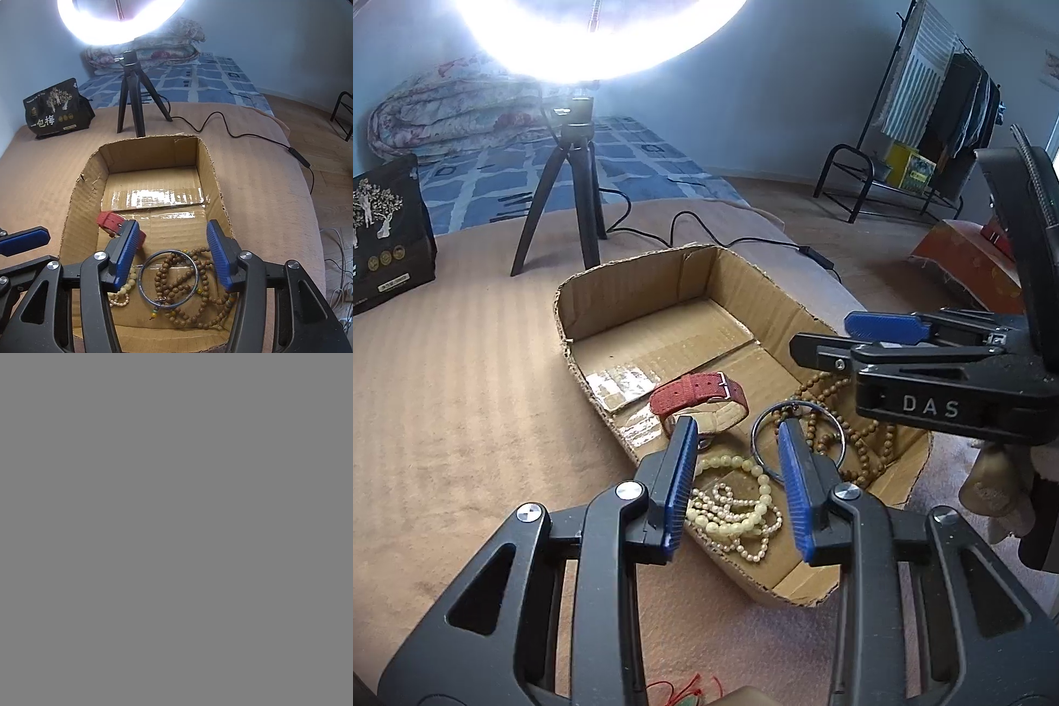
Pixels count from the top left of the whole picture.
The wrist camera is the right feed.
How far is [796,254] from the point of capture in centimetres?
47.4

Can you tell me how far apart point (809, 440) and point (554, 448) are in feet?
0.604

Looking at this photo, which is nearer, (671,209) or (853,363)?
(853,363)

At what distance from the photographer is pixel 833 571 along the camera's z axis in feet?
0.458

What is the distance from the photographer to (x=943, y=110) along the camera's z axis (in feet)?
3.951

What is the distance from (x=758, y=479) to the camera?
0.209 m

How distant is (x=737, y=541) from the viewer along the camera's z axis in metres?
0.177

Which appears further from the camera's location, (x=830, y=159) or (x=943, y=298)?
(x=830, y=159)

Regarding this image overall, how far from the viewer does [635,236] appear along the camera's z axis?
16.23 inches

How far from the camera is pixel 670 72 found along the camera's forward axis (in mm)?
1114

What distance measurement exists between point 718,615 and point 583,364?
20.4cm

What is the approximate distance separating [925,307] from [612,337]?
1.281 meters

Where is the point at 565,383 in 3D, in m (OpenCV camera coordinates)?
(-0.111, 0.024, 0.247)

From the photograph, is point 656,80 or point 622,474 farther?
point 656,80

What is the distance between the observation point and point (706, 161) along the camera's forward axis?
1565 millimetres

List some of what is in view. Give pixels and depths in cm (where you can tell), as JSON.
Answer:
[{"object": "black printed bag", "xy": [360, 250]}, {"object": "metal bangle", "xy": [753, 439]}, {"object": "pale green bead bracelet", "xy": [735, 492]}, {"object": "pearl string", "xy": [753, 543]}, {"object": "red-strap watch", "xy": [700, 394], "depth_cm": 19.1}, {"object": "black tripod", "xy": [584, 198], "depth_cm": 27.3}]

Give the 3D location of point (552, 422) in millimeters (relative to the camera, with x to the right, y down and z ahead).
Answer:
(-112, 51, 222)

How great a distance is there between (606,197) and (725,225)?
0.721 ft
